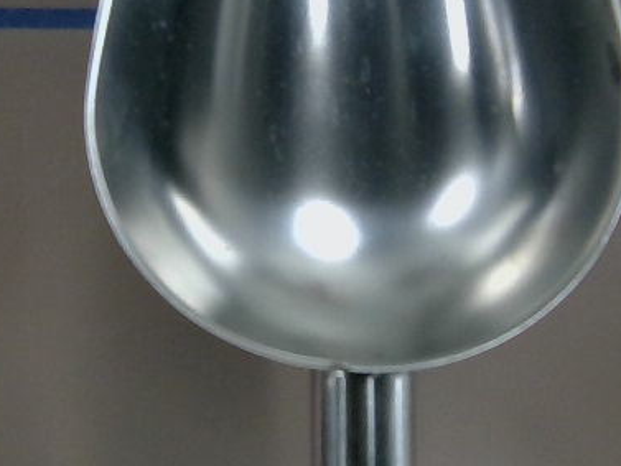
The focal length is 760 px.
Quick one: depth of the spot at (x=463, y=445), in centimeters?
I'd estimate 42.7 centimeters.
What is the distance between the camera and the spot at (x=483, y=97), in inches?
Roughly 5.5 inches from the viewpoint.
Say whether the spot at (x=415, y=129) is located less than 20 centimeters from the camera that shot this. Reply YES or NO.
YES
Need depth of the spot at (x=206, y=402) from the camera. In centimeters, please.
41.0 centimeters.
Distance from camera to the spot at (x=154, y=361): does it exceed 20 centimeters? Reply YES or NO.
YES
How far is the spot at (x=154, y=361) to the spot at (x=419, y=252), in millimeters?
roughly 298 millimeters
